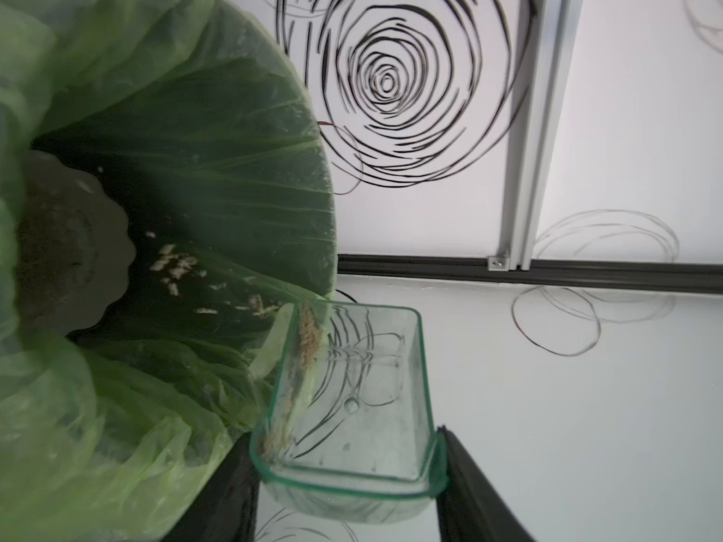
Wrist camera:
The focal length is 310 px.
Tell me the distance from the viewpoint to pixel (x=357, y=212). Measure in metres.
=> Roughly 0.568 metres.
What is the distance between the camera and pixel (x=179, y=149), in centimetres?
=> Maybe 22.5 centimetres.
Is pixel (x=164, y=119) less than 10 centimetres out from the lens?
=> No.
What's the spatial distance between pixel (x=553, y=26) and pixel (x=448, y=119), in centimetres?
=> I get 13.4 centimetres.
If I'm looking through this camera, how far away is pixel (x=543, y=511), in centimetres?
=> It's about 36.3 centimetres away.
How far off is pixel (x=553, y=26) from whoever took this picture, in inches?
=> Its depth is about 12.0 inches.
